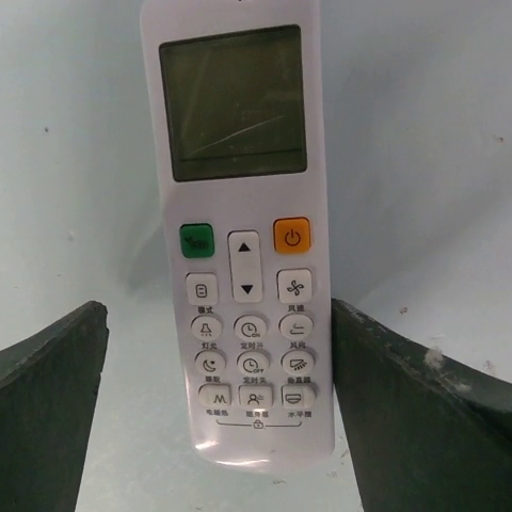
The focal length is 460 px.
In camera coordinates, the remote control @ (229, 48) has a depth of 11.2 cm.
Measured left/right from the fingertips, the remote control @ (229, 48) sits 0.4 cm right.
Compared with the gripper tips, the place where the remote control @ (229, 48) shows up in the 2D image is higher.
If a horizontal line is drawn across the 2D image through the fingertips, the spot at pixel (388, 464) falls below it.
